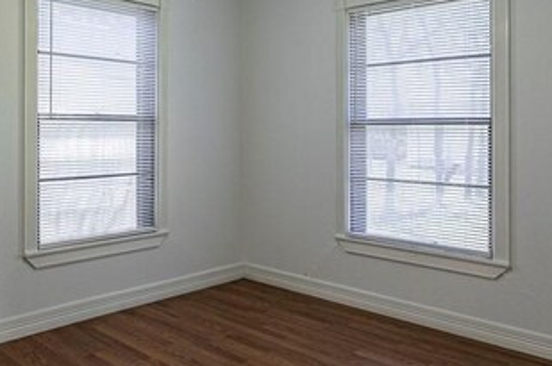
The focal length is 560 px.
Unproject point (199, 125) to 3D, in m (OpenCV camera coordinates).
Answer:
(-0.64, -0.48, 4.54)

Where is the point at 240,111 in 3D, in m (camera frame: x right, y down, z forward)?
(-0.33, -0.64, 4.92)

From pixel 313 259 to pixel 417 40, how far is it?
6.02 ft

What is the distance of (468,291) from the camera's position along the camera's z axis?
387 centimetres

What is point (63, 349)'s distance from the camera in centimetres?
329

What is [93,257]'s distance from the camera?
381cm

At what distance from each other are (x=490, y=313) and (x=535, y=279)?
0.35 metres

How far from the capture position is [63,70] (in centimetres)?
351

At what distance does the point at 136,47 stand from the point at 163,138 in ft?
2.39

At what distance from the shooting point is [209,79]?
460 cm

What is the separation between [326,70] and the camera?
14.3 ft

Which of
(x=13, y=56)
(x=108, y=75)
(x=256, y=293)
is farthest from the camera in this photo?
(x=256, y=293)

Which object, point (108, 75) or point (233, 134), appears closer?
point (108, 75)

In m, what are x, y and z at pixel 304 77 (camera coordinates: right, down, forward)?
(0.22, -0.85, 4.48)

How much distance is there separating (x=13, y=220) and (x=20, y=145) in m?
0.47

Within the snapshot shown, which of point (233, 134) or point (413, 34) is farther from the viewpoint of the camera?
point (233, 134)

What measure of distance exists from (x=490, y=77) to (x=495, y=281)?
4.12ft

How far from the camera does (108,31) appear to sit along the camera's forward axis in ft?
12.3

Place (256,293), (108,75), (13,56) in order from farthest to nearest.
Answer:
(256,293)
(108,75)
(13,56)

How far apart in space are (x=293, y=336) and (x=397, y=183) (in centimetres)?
129

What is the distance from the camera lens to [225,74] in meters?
4.76

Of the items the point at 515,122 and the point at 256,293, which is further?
the point at 256,293

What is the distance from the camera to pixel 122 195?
400 centimetres
